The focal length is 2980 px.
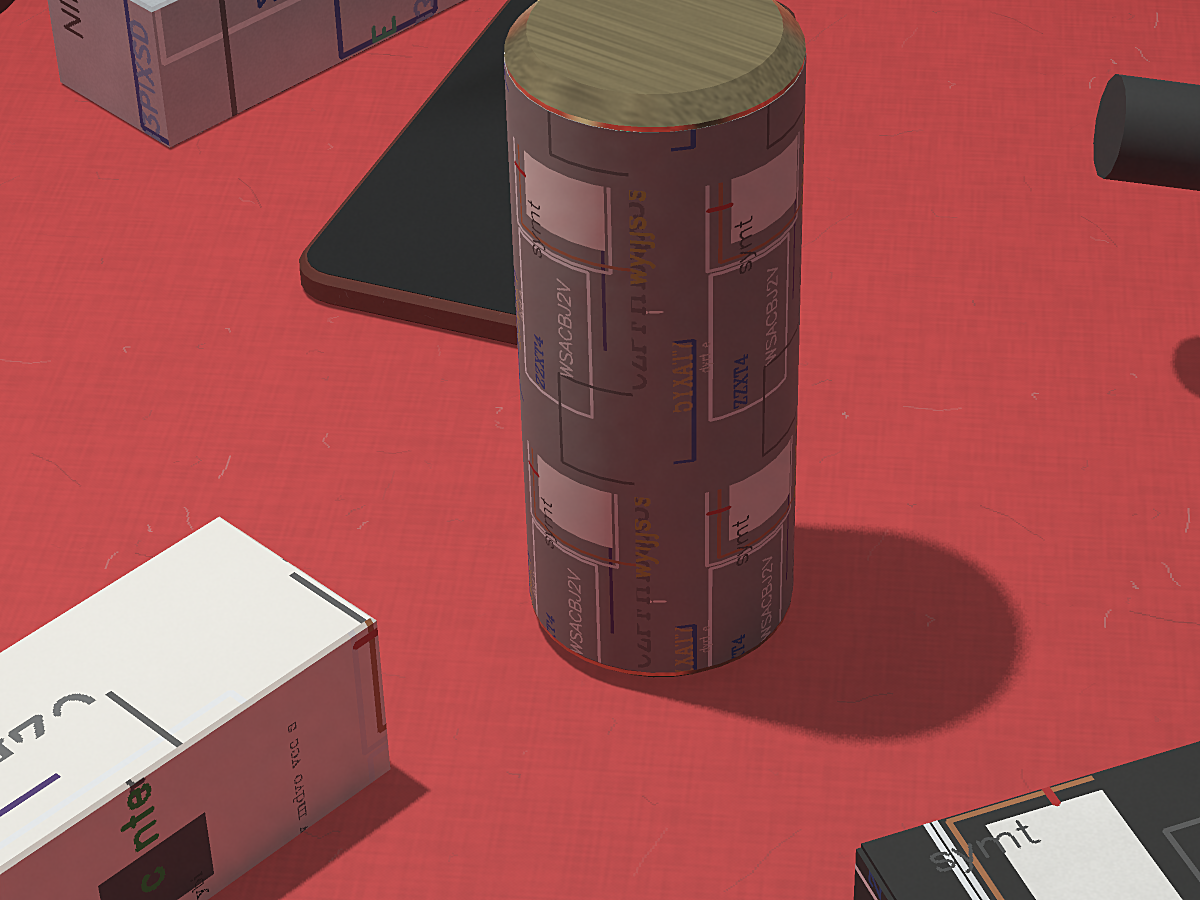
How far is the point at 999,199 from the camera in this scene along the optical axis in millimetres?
715

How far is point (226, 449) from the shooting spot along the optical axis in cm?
64.6

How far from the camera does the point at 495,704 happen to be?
0.58m

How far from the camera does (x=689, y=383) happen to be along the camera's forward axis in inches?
21.13

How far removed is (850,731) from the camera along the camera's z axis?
0.57 metres

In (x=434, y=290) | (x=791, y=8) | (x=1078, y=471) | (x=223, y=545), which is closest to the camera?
(x=223, y=545)

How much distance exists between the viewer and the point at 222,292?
69.2 centimetres

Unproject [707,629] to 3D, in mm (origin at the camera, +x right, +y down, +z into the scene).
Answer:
(21, 35, 575)

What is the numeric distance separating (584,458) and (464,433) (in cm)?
10.0

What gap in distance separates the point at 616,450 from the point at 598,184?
0.06 m

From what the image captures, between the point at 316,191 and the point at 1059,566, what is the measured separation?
0.713ft

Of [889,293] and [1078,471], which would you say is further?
[889,293]

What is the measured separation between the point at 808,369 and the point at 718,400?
0.13m

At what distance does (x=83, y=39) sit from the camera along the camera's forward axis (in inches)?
29.37

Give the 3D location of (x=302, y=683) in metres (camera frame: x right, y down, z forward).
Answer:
(-0.053, 0.042, 0.535)

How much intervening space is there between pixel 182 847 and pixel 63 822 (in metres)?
0.03

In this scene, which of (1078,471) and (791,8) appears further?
(791,8)

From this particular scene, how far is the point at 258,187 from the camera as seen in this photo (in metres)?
0.73

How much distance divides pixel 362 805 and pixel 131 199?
0.22m

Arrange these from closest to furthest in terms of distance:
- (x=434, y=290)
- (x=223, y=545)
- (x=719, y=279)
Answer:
(x=719, y=279) < (x=223, y=545) < (x=434, y=290)

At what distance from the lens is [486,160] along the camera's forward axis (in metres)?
0.72

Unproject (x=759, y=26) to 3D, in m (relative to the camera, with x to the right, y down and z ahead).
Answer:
(0.028, -0.074, 0.520)
